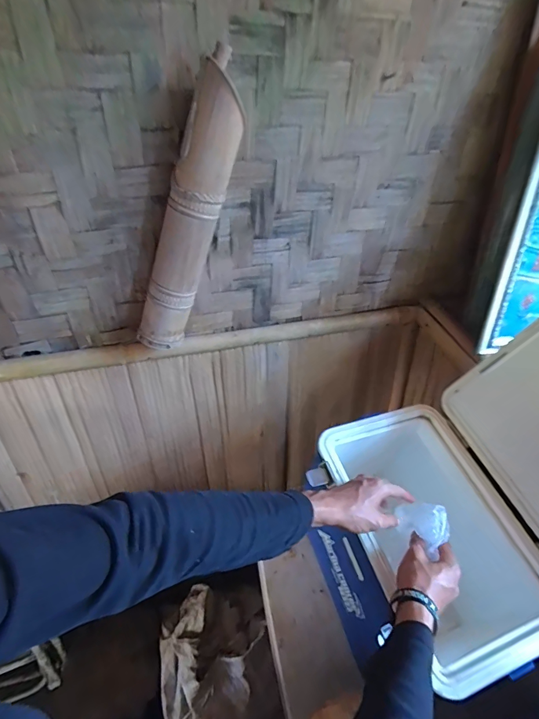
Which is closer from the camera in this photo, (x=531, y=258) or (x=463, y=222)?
(x=531, y=258)

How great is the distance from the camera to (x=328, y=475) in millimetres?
605

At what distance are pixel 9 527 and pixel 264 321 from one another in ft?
1.887

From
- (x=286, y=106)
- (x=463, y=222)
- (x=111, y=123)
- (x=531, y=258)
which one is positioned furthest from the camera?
(x=463, y=222)

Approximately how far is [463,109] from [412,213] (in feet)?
0.579

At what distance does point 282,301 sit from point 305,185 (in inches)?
8.81

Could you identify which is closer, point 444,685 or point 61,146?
point 444,685

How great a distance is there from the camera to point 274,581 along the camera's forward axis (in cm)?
76.6

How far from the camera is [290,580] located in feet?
2.525

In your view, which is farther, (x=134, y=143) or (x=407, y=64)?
(x=407, y=64)

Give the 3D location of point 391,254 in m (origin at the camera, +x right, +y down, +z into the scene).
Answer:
(0.254, -0.218, 0.773)

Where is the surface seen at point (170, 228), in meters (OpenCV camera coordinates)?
(-0.150, -0.197, 0.558)

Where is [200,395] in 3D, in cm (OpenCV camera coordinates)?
(-15.1, 7.8, 81.2)

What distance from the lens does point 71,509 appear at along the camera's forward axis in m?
0.315

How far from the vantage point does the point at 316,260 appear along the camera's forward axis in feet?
2.407

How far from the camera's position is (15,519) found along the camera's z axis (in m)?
0.285

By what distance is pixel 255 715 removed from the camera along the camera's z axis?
94.0 cm

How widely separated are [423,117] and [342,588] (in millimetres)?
825

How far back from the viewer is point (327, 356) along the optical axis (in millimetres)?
856

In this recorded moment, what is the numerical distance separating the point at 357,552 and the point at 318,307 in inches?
18.53

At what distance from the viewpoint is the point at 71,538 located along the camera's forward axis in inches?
11.54

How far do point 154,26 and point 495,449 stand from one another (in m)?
0.776

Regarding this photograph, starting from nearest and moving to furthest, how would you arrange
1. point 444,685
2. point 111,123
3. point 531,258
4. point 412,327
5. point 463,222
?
point 444,685, point 111,123, point 531,258, point 463,222, point 412,327
